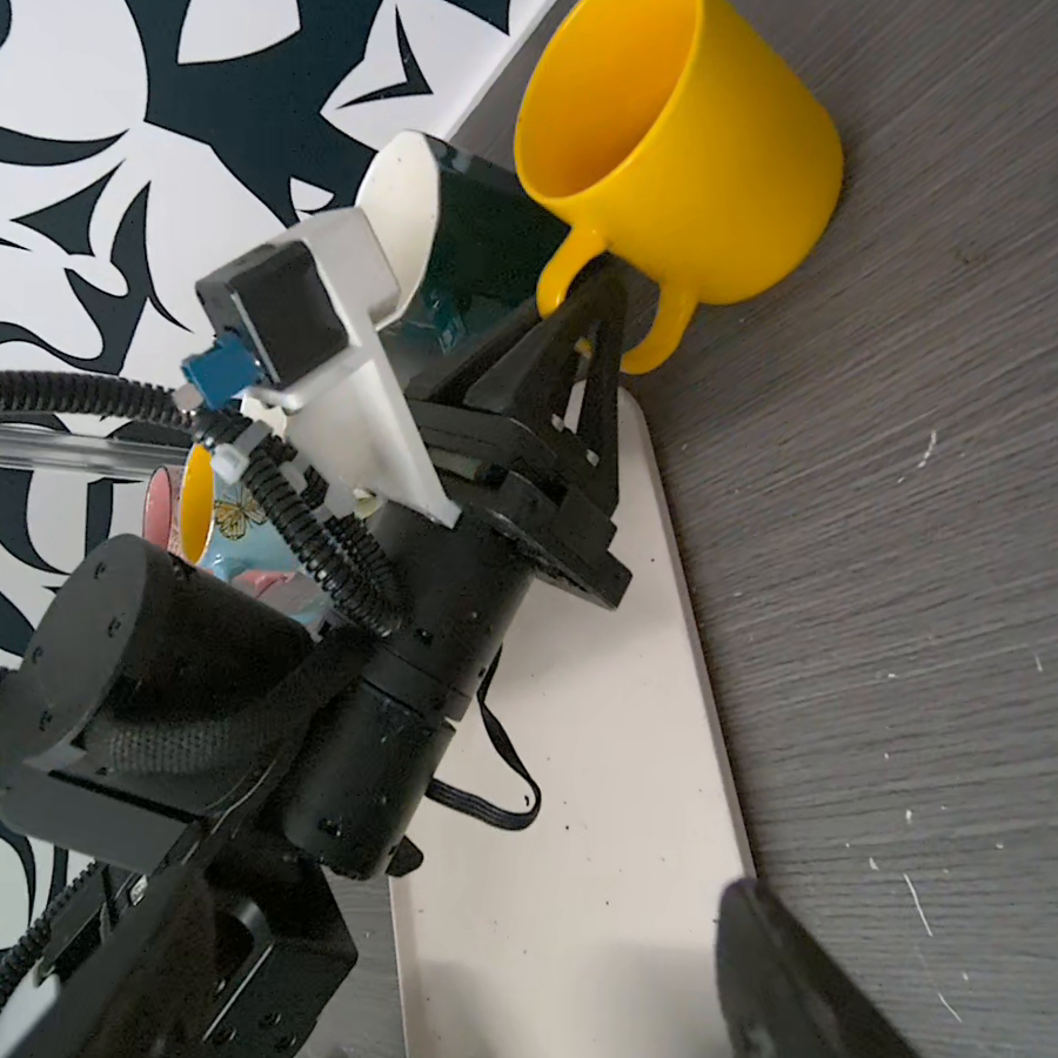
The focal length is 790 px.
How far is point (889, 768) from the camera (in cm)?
26.4
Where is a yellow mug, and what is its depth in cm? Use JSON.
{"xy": [673, 136], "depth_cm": 24.6}
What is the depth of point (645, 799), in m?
0.34
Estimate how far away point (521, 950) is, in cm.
40.3
